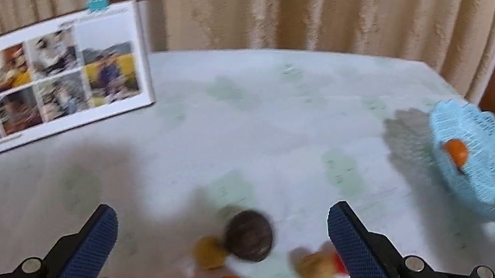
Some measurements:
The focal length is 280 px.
Question: Should a centred tool travel towards or away from the right side of the frame to grab the clipped photo board at (x=40, y=80)?
Answer: away from

Question: If the left and right halves of the photo were swapped, would the clipped photo board at (x=40, y=80) end up in the right half?
Answer: yes

